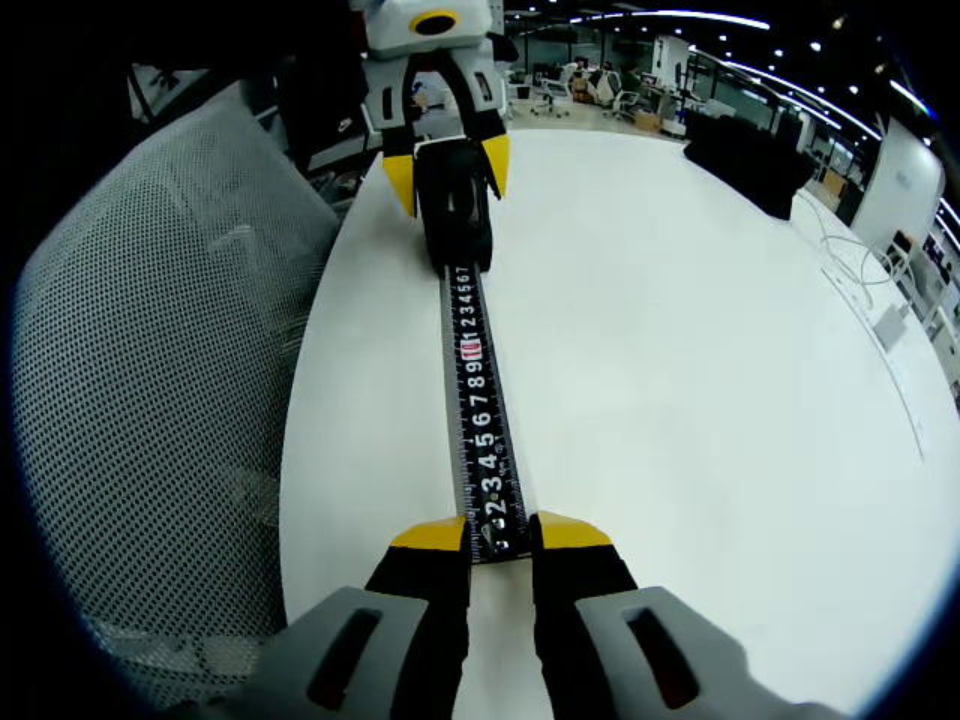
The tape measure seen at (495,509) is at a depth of 12.1 centimeters.
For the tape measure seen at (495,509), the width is 2.5 centimeters.
